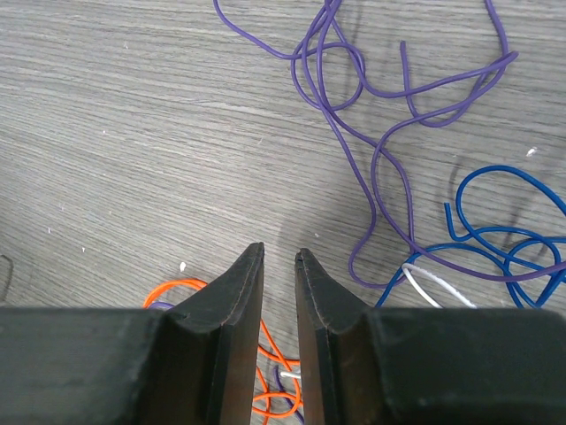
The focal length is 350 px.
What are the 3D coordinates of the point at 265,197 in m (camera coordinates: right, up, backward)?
(-0.009, 0.007, -0.172)

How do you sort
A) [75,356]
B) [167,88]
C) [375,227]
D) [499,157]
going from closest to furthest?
[75,356] → [499,157] → [375,227] → [167,88]

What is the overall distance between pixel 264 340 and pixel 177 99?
136 mm

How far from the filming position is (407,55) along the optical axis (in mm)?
142

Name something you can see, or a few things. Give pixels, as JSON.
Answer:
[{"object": "purple cable", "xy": [385, 94]}]

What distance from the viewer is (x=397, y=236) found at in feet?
0.493

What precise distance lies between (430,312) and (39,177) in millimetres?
273

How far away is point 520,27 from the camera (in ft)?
0.415

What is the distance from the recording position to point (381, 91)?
138mm

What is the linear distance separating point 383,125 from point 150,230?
5.52 inches

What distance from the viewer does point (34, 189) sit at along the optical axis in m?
0.238

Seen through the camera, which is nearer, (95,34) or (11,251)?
(95,34)

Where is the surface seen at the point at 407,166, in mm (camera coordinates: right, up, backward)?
(52, 19, -146)

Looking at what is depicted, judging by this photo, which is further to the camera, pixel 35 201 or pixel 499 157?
pixel 35 201

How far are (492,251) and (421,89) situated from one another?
0.228 feet

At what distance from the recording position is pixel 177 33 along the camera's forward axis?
7.20 inches

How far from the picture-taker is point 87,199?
8.63 inches

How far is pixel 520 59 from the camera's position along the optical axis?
128mm
